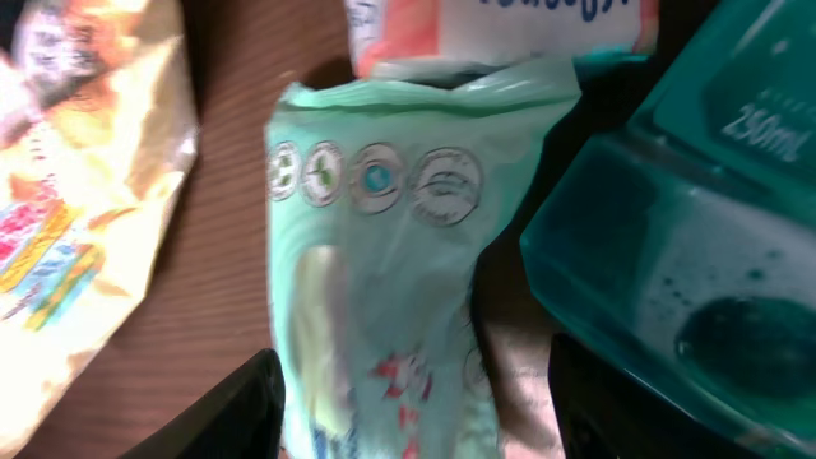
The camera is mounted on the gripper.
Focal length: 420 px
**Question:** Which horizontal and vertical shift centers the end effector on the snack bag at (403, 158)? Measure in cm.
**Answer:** 0.0 cm right, 5.1 cm up.

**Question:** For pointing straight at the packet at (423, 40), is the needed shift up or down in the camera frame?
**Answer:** Up.

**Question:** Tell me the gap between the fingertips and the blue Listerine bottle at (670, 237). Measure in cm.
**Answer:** ~6.3 cm.

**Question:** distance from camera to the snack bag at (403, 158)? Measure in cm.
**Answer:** ~7.7 cm.

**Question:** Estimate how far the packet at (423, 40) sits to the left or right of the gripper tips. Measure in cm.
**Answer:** 0.3 cm right.

